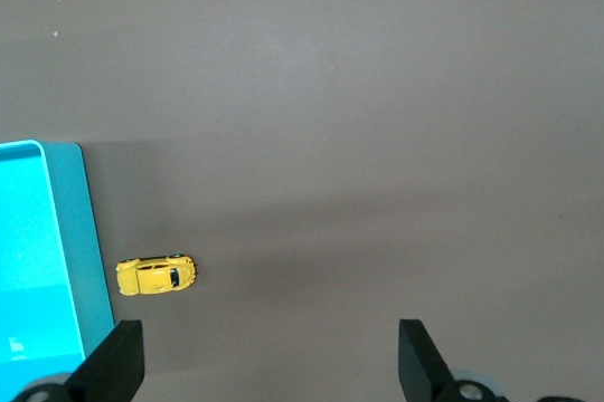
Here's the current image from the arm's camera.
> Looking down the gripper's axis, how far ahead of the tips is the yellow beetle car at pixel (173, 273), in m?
About 0.40 m
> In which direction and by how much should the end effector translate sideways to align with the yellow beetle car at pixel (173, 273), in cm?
16 cm to the left
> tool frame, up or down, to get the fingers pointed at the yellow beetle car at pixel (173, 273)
Down
